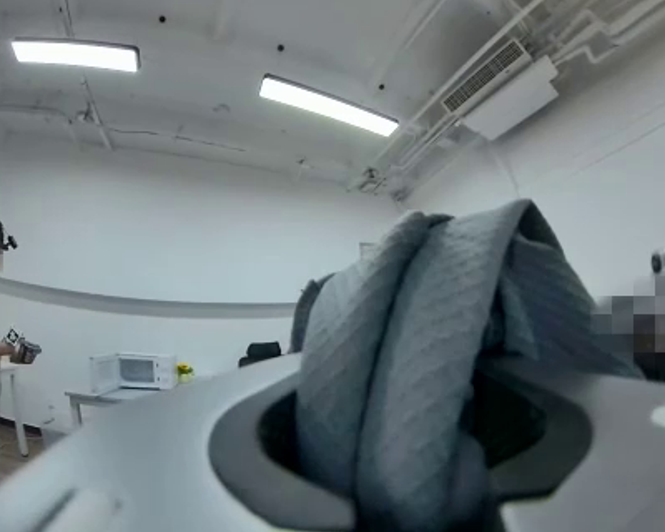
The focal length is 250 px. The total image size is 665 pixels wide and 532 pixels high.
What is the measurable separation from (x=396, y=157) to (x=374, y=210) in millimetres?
844

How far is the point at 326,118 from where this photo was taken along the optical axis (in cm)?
248.6

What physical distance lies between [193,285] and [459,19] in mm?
3499

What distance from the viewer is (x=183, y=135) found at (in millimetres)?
2257

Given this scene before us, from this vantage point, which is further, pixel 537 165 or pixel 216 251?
pixel 216 251

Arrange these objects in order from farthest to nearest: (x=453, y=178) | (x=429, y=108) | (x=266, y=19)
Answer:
(x=453, y=178) > (x=429, y=108) > (x=266, y=19)

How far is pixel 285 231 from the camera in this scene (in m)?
2.95

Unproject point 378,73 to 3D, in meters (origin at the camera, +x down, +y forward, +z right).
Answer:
(-1.790, 1.893, 0.352)

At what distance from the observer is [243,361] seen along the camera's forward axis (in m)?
2.49

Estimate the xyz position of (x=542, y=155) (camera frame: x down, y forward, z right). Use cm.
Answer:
(-100.5, 166.6, 195.8)

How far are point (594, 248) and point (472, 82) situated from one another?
1757mm

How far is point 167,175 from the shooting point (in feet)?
8.31

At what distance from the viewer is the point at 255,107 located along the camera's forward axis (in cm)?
229.0

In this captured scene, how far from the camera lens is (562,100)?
1362mm

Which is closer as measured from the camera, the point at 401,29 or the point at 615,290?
the point at 615,290

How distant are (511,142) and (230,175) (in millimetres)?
3203

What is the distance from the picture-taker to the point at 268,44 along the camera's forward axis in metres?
1.66

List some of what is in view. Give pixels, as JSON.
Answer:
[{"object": "cloth", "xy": [421, 364]}]
